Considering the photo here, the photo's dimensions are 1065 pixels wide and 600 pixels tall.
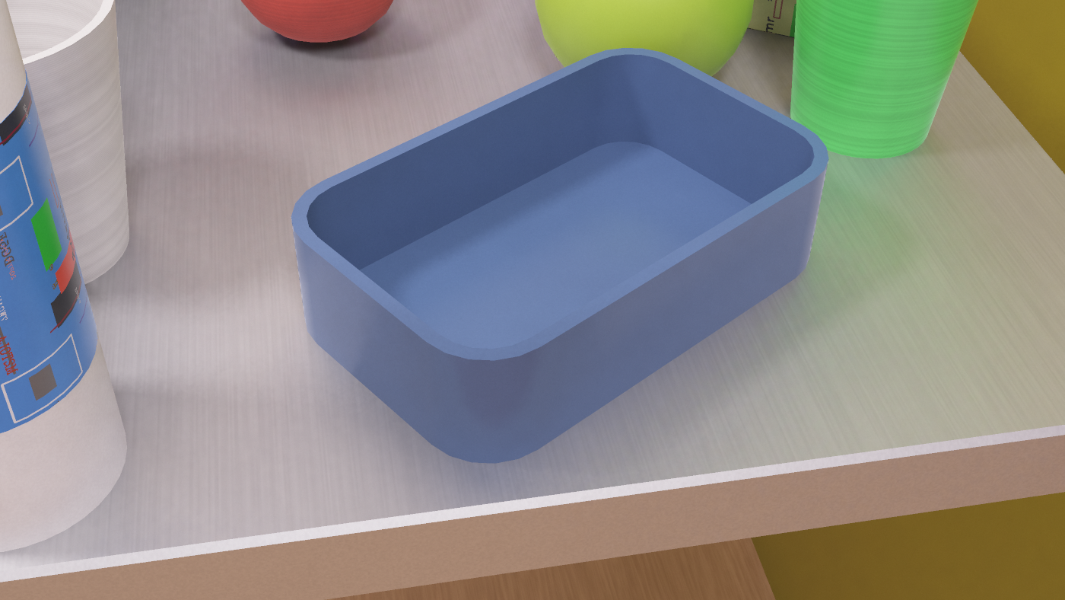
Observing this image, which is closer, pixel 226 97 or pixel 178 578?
pixel 178 578

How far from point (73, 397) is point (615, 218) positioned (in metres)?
0.187

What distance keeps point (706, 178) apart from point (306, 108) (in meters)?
0.151

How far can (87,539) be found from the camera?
1.090 feet

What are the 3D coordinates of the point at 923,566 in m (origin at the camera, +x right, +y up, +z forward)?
(0.298, -0.203, 0.997)

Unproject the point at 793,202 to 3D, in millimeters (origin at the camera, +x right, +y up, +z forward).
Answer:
(78, 29, 388)

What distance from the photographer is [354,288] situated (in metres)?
0.352

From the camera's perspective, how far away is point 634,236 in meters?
0.425

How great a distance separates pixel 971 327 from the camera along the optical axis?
1.307ft

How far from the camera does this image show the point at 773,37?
53.1cm

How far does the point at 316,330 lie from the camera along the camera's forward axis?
1.263 ft

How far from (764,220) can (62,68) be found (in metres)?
0.201

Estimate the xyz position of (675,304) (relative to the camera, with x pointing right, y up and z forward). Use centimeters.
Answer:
(4.0, -0.1, 37.0)

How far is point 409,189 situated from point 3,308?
5.81 inches

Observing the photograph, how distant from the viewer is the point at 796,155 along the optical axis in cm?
41.3

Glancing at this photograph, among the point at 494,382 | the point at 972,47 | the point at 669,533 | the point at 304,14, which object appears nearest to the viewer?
the point at 494,382

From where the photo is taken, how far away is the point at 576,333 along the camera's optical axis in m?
0.341

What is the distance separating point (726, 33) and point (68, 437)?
26.2 cm

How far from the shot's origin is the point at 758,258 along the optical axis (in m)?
0.391

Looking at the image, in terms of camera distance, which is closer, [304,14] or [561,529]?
[561,529]

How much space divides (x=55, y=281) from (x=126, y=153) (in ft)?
0.565

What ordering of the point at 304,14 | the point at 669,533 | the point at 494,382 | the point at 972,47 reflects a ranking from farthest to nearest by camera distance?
the point at 972,47 > the point at 304,14 > the point at 669,533 > the point at 494,382

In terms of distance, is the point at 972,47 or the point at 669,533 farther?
the point at 972,47
